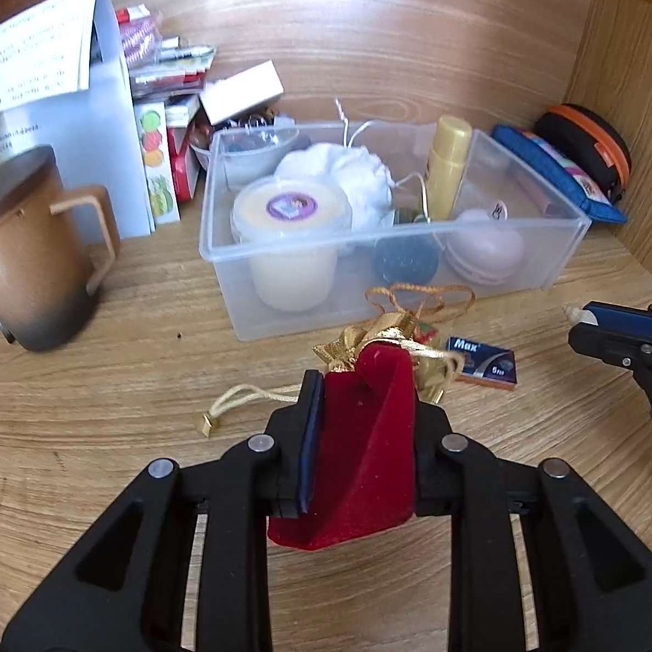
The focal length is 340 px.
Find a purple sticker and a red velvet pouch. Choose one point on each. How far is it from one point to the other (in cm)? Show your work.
Purple sticker: at (288, 206), depth ≈ 17.9 cm
Red velvet pouch: at (364, 480), depth ≈ 7.3 cm
Gap across the image ≈ 10.3 cm
Depth gap = 17.9 - 7.3 = 10.6 cm
Distance = √(gap across the image² + depth gap²) = √(10.3² + 10.6²) = 14.8 cm
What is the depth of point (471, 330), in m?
0.22
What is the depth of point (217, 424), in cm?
15.3
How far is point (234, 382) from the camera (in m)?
0.17
